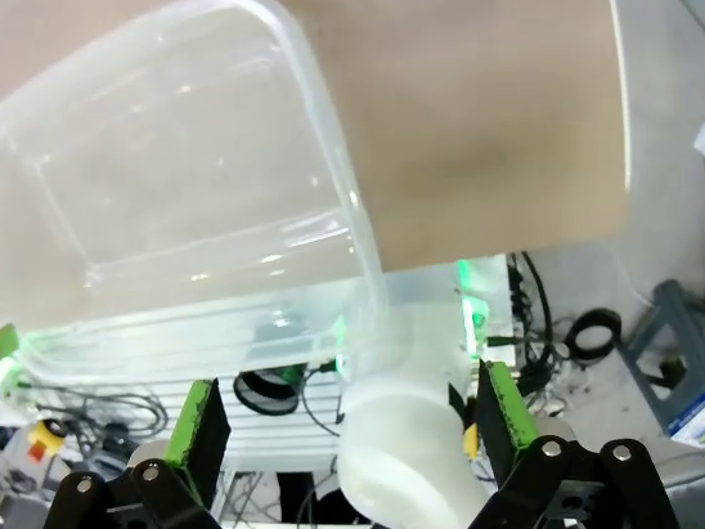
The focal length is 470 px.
What's the distance to the point at (x=414, y=381) from the camera position in cm? Tell me briefly.
Answer: About 38.9 cm from the camera.
In this picture, how far from the camera is the point at (x=43, y=206) in cm? Tell me briefly.
Answer: Its depth is about 35.6 cm.
Can you tell how far the point at (x=439, y=59) is from the camera in cm? Tell me briefly.
Answer: Its depth is about 26.5 cm.
what's the real distance the point at (x=43, y=206) to the point at (x=439, y=59)
(in cm) Tell me briefly.
Answer: Roughly 35.1 cm in a straight line.
Depth difference? the point at (x=605, y=220) vs. the point at (x=539, y=88). (in cm) Tell me briefly.
Answer: The point at (x=605, y=220) is 4.3 cm farther back.
Is distance camera to the point at (x=40, y=111) smaller than 70 cm? Return a boolean.
Answer: True
How far off is the point at (x=58, y=161) from whoever took this picture in cm? Tell me briefly.
Answer: Close to 32.9 cm.
